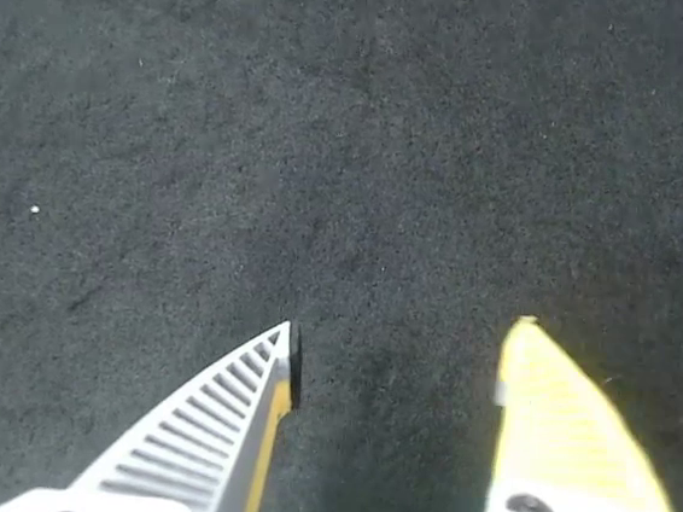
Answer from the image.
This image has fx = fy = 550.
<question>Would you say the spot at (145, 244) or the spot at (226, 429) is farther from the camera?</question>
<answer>That's the spot at (145, 244).</answer>
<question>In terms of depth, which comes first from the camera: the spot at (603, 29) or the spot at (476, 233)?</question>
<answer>The spot at (476, 233) is nearer the lens.</answer>
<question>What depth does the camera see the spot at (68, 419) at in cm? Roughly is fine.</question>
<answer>16cm.</answer>
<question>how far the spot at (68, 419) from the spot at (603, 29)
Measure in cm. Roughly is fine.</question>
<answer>About 23cm.</answer>
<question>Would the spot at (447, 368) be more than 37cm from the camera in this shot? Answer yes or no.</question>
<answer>No</answer>
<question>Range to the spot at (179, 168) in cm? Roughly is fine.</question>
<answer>Somewhere near 18cm.</answer>
